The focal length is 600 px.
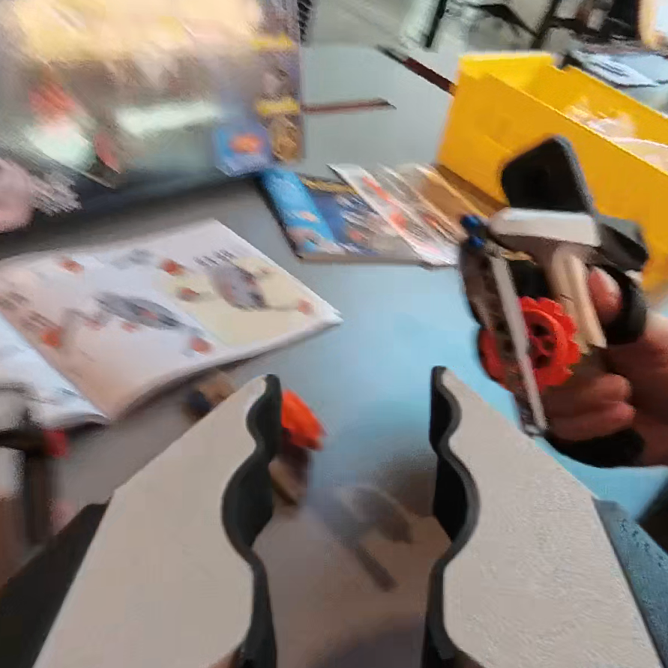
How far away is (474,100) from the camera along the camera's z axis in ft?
2.130

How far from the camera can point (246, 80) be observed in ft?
1.611

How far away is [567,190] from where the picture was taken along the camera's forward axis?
364 mm

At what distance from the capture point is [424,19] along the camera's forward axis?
4.604 metres

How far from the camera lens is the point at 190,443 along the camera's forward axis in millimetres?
106

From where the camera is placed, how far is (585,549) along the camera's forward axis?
0.260 feet

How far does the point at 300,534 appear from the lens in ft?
0.924

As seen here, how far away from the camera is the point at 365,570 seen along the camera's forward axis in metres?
0.274
